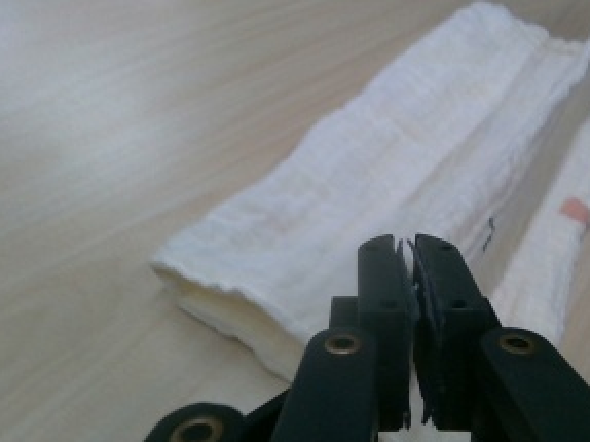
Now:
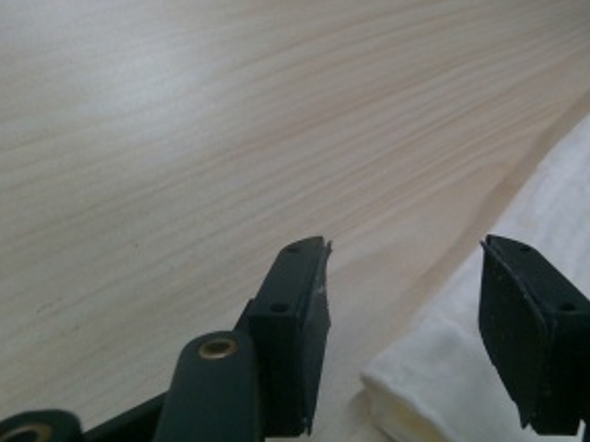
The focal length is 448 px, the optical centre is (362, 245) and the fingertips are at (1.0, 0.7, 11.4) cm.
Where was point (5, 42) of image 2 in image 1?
out of view
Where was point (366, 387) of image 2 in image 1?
[166, 282]
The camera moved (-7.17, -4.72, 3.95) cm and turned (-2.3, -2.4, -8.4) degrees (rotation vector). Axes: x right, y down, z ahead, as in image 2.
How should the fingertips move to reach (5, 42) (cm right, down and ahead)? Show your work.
Match in image 1: out of view, so can't triangulate
Depth ≈ 18.3 cm
Right of the camera ≈ -14.8 cm
Down from the camera ≈ -8.4 cm
Offset = (right, down, depth) − fingertips = (-14.8, -8.4, 18.3) − (1.0, 0.7, 11.4) = (-15.8, -9.1, 6.9) cm
Is that point where the fingertips would close? no
